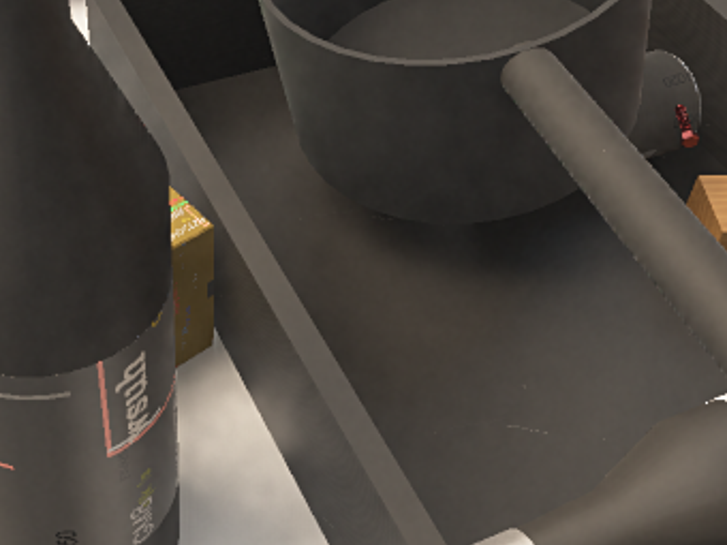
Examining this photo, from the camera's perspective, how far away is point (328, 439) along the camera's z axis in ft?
1.371

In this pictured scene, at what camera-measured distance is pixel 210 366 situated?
0.506m

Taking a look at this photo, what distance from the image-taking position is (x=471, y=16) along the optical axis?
587 mm

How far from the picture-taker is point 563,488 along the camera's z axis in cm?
48.0

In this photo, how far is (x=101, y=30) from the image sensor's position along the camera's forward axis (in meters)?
0.556

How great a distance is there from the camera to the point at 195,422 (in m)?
0.486

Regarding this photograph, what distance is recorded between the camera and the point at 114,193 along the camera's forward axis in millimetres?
290

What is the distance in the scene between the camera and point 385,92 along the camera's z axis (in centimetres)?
45.2

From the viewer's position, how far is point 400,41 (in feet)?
1.909
